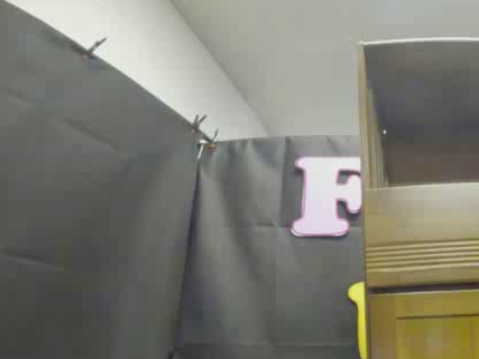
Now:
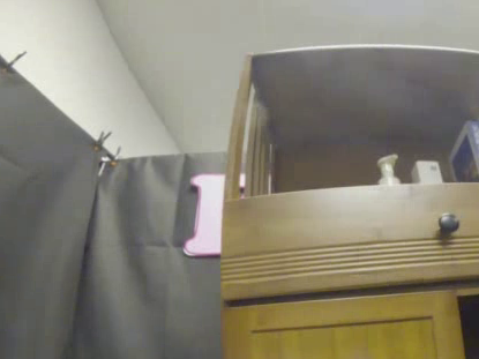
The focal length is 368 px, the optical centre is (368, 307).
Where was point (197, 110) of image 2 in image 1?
[289, 94]
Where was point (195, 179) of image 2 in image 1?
[299, 162]
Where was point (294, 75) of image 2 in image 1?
[403, 66]
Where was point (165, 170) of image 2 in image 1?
[267, 152]
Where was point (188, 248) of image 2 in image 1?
[296, 229]
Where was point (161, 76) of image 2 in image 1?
[247, 62]
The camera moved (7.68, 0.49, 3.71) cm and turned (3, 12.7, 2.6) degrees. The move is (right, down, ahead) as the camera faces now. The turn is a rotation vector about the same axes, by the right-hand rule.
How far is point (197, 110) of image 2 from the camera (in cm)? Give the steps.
Same point in image 1: (289, 94)
Lens distortion: too large to triangulate
Estimated depth ≈ 212.3 cm
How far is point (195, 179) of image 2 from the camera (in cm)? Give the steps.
Same point in image 1: (299, 162)
Lens distortion: too large to triangulate
Estimated depth ≈ 114.9 cm
